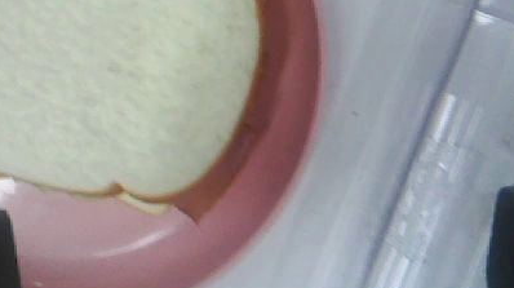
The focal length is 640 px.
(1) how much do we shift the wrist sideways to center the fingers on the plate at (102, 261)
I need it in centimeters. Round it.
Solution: left by 6 cm
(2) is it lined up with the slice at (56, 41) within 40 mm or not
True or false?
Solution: false
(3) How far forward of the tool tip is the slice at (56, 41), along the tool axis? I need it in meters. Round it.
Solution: 0.14 m
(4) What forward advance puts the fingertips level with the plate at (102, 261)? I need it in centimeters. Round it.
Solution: 12 cm
